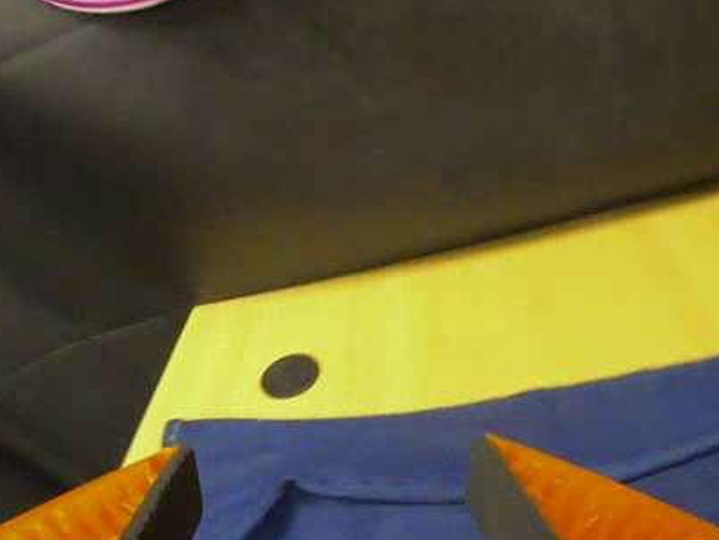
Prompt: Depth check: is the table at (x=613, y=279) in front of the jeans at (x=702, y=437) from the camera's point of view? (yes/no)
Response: No

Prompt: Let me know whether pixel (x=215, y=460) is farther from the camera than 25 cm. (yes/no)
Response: Yes

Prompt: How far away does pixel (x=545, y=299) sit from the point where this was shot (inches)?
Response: 18.3

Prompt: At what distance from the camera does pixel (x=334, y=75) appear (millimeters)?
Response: 436

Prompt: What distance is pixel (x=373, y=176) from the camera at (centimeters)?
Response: 50.4

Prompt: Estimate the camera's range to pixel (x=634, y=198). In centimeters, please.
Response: 52.5

